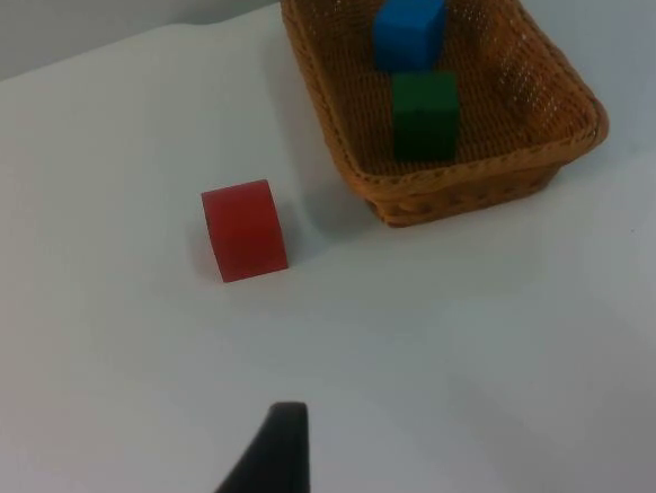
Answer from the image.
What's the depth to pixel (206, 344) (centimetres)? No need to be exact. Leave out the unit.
47
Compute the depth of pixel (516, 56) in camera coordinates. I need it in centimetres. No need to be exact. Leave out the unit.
58
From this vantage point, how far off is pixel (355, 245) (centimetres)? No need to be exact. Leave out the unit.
52
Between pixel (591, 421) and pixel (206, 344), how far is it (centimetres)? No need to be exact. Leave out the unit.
25
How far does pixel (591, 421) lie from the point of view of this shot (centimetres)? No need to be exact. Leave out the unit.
42
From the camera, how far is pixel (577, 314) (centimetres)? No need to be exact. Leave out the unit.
47
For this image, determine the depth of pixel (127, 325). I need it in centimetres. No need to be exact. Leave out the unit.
49
